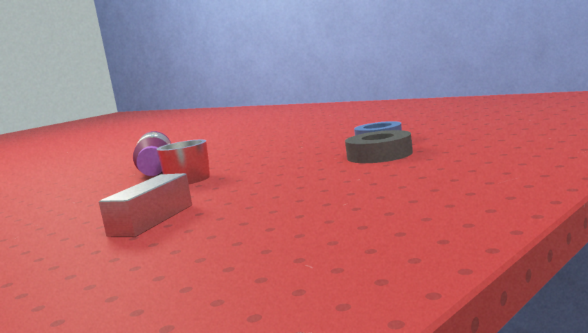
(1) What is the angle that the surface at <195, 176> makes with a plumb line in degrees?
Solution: 6°
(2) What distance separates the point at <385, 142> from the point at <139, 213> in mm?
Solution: 233 mm
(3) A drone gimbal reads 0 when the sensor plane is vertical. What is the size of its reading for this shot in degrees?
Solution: 12°
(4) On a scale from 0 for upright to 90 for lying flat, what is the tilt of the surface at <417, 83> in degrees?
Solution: 0°
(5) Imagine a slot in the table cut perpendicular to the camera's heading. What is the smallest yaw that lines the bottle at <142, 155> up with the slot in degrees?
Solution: 77°
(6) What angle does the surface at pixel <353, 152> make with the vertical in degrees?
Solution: 0°
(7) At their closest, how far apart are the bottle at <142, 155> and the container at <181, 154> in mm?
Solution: 7 mm
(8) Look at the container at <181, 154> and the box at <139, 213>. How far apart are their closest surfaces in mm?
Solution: 70 mm
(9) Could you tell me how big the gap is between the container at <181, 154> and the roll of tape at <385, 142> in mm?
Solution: 140 mm
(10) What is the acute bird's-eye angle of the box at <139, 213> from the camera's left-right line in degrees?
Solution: 67°
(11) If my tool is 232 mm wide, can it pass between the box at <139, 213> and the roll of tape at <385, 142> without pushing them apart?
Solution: No
